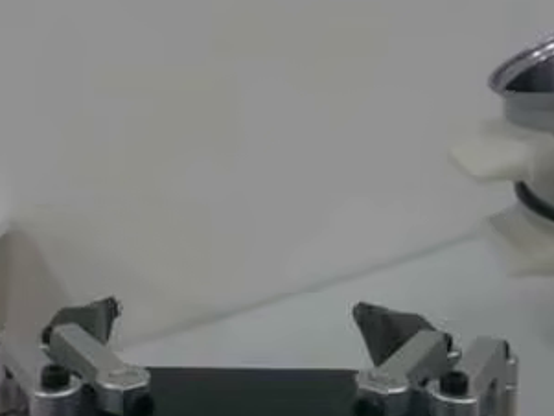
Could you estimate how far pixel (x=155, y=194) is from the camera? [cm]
Maybe 70.2 cm.
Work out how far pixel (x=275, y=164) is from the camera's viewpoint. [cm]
Its depth is about 69.1 cm.
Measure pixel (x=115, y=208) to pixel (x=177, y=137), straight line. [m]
They're about 0.115 m apart.
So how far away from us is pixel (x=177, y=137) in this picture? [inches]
It's 27.1 in away.
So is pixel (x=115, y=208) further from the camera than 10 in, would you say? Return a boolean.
True
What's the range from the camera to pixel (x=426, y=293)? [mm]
Estimated at 616 mm.
